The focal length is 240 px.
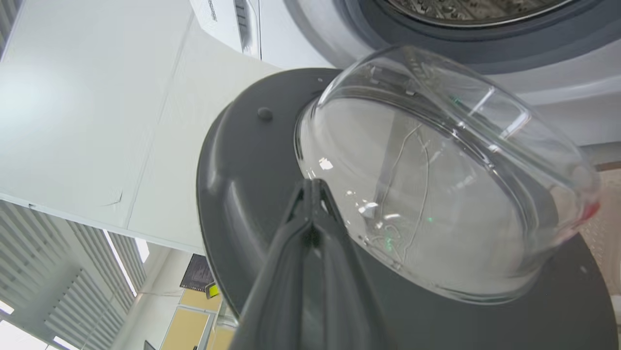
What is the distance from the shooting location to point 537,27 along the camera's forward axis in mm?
311

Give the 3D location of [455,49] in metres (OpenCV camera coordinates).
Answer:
(0.254, -0.210, 0.398)

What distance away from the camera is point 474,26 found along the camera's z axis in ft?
1.297

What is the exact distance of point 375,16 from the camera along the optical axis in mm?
389

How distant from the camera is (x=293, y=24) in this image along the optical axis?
0.390m

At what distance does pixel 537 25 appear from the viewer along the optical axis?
1.019 ft

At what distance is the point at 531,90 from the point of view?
0.372 metres

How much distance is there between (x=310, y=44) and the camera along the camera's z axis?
0.424m

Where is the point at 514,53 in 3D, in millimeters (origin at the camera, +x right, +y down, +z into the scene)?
(305, -175, 336)

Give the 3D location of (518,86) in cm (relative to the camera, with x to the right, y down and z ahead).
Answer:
(34.5, -14.0, 37.3)

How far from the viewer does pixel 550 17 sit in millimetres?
294

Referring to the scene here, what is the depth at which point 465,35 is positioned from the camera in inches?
15.67
